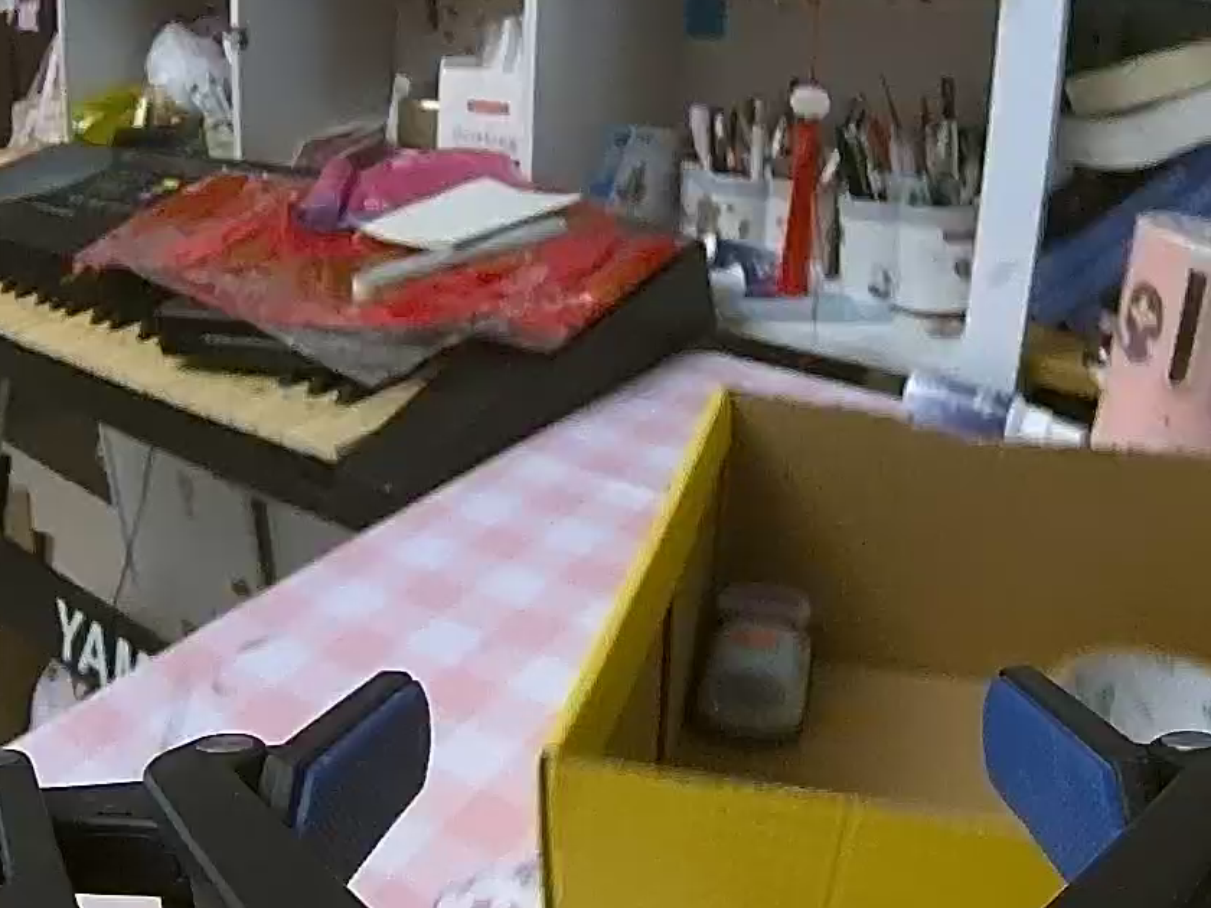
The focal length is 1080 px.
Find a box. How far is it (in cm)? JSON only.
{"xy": [694, 861], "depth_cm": 21.7}
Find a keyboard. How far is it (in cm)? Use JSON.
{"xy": [82, 332], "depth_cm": 70.4}
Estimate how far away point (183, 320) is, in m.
0.63
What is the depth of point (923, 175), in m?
0.86
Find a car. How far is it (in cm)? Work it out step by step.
Position in the image: (759, 659)
Endpoints: (709, 654), (809, 674)
Apparent size = sqrt((809 - 709)**2 + (674 - 654)**2) = 102 px
Physical size ~ 3.7 cm
Distance from the camera = focal length * physical size / apparent size = 1080 * 3.7 / 102 = 39.2 cm
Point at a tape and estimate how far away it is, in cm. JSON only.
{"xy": [1155, 702], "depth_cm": 38.5}
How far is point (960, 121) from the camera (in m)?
0.89
